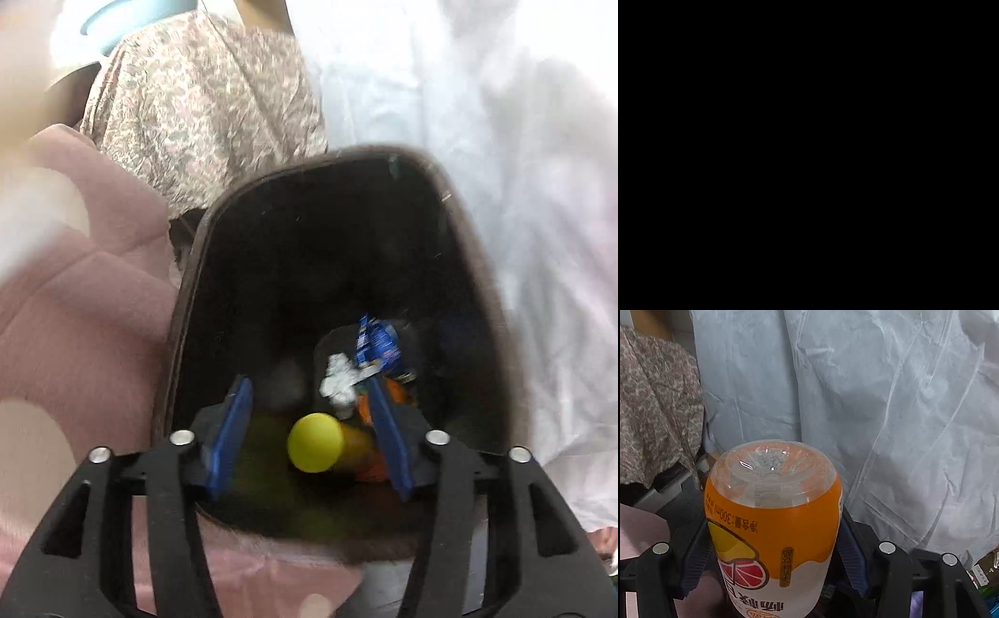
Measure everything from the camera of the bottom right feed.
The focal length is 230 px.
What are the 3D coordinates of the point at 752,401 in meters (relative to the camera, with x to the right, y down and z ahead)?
(-0.108, -0.120, 0.415)

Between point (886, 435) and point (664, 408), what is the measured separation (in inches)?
26.11

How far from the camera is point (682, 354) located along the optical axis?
1.994 feet

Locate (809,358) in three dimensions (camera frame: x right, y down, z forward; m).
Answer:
(0.003, -0.144, 0.288)

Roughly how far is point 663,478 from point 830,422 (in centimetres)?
79.9

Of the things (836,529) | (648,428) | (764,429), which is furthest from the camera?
(648,428)

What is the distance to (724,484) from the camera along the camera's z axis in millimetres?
78

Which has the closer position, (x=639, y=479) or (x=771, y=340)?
(x=771, y=340)

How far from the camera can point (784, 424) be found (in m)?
0.423

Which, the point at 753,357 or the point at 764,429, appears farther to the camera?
the point at 764,429

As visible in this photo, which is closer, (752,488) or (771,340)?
(752,488)

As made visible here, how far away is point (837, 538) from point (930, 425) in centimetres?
20.1

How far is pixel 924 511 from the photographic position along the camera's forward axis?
0.927 feet

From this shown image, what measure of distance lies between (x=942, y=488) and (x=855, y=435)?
0.462ft

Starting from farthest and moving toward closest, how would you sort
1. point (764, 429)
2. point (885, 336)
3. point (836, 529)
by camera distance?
1. point (764, 429)
2. point (885, 336)
3. point (836, 529)

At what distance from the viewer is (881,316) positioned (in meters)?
0.211

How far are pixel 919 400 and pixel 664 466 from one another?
83.4 cm

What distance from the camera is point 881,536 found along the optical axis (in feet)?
1.232

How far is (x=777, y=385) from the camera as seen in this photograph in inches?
14.65

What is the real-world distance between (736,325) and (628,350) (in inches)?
14.93

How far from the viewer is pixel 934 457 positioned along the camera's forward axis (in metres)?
0.248

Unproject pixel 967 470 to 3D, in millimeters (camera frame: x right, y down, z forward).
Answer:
(197, 12, 232)

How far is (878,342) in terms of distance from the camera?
22.8 centimetres
